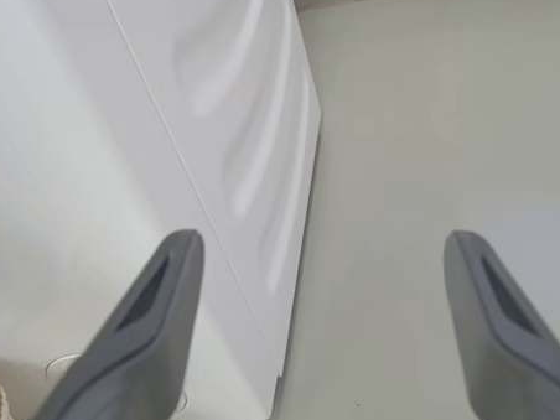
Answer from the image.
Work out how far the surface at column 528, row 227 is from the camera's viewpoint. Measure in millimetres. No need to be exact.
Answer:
558
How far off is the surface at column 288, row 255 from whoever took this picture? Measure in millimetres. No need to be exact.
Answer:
547
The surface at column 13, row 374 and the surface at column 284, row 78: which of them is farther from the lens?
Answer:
surface at column 284, row 78
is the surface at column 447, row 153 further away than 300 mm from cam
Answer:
yes
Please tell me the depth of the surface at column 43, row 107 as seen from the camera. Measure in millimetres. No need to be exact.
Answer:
274
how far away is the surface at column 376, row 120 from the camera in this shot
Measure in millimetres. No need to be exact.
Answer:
730
